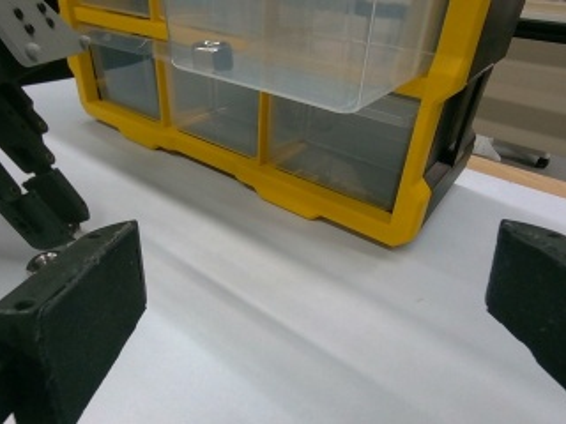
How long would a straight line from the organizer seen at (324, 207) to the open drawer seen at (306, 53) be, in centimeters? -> Best guess: 13.7 centimeters.
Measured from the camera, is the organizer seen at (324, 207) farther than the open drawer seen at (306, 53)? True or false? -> True
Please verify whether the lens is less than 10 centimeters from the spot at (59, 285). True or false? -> True
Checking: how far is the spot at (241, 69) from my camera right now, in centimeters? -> That's 18.5 centimeters.
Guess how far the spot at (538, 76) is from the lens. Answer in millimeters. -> 1100 millimeters or so.
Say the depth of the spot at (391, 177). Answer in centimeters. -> 25.5 centimeters from the camera.
